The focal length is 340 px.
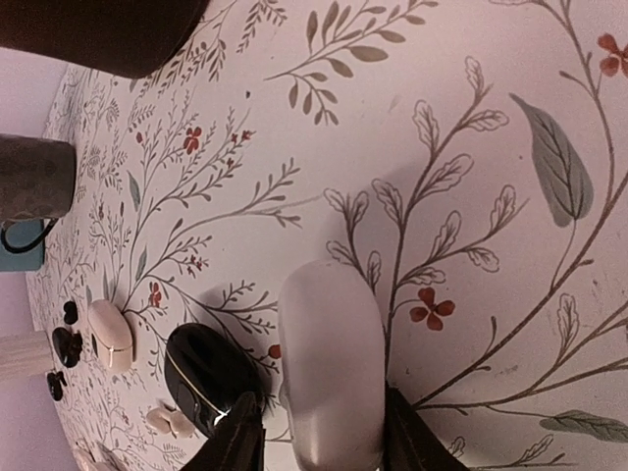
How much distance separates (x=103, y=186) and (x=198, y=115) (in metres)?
0.14

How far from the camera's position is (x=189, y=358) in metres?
0.12

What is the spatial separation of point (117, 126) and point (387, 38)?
0.20 meters

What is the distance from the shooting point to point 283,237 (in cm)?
11.7

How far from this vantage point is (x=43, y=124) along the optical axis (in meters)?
0.43

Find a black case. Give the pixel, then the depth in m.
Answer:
(207, 378), 0.114 m

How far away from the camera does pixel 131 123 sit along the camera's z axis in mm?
191

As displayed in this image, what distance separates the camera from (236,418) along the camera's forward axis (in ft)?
0.25

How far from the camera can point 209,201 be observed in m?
0.14

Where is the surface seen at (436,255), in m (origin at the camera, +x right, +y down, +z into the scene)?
(0.032, 0.006, 0.086)

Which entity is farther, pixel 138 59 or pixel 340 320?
pixel 138 59

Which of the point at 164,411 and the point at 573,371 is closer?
the point at 573,371

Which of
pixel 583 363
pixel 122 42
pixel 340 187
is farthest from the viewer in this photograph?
pixel 122 42

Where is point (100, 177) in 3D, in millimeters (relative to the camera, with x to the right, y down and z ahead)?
(-172, -45, 227)

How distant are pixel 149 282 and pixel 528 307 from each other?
184 mm

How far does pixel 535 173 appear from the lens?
2.75 inches

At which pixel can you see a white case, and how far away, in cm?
[330, 357], 7.8 cm

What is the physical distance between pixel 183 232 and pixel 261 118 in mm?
69

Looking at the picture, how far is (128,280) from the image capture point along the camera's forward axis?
19.8 cm
